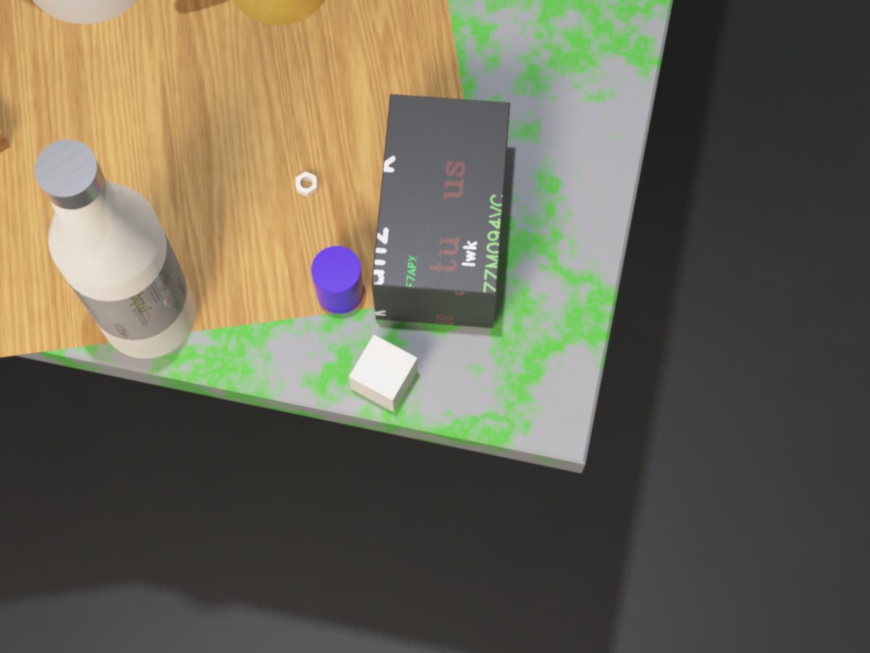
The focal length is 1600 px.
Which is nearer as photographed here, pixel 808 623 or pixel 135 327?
pixel 135 327

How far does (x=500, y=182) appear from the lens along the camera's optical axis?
3.110 feet

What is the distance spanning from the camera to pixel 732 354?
1.655 meters

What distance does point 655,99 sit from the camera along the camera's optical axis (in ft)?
5.707

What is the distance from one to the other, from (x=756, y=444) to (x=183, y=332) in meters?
0.814

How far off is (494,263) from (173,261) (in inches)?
7.27

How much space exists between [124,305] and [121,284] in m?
0.032

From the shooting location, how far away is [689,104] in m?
1.738

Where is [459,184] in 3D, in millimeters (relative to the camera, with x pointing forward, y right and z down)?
(948, 14, -84)

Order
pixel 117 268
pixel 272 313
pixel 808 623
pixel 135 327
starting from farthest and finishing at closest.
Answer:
pixel 808 623 > pixel 272 313 > pixel 135 327 > pixel 117 268

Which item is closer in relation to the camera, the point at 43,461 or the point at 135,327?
the point at 135,327

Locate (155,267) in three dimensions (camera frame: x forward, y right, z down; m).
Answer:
(0.872, -0.152, -0.032)

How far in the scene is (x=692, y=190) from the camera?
5.606 feet

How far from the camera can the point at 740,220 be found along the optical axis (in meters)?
1.698

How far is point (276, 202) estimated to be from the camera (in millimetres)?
1017

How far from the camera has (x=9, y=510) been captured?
1.609 m

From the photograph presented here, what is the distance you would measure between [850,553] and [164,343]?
877 mm
